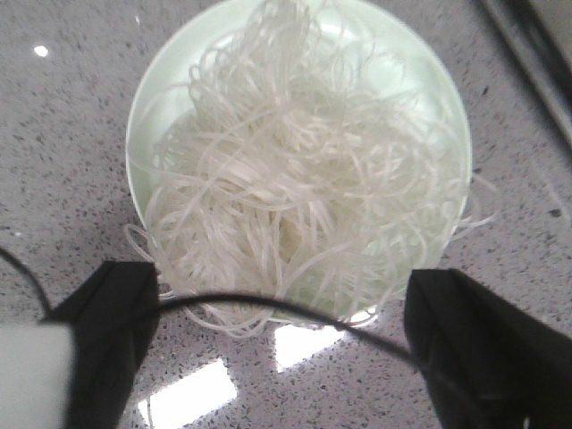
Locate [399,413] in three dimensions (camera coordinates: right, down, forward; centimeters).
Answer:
(6.1, 11.8, 23.8)

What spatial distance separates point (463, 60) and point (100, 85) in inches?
8.49

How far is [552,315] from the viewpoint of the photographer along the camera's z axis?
25.0 centimetres

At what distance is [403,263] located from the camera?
23.5 centimetres

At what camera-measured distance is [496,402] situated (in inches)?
2.71

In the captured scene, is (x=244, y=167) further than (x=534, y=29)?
No

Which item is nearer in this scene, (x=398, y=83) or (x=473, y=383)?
(x=473, y=383)

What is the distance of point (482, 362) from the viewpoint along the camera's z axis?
0.08m

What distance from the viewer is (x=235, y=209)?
21.4 centimetres

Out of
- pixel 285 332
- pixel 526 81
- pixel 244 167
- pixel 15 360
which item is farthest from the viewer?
pixel 526 81

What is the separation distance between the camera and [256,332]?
0.24 meters

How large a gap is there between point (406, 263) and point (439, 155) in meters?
0.07

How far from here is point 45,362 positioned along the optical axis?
0.07 meters

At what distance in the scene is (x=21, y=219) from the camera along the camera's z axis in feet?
0.78

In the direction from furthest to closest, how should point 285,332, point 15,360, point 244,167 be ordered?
point 285,332, point 244,167, point 15,360

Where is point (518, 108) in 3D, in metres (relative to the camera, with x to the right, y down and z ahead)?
(0.140, -0.052, 0.267)

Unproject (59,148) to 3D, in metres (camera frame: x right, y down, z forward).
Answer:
(-0.126, -0.025, 0.245)

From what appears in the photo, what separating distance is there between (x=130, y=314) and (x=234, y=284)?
130 millimetres

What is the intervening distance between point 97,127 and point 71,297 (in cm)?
18.0

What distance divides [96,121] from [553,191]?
26.8 cm

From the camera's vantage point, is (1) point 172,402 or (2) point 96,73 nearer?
(1) point 172,402

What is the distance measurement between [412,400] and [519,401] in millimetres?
190

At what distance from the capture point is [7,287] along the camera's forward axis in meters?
0.23
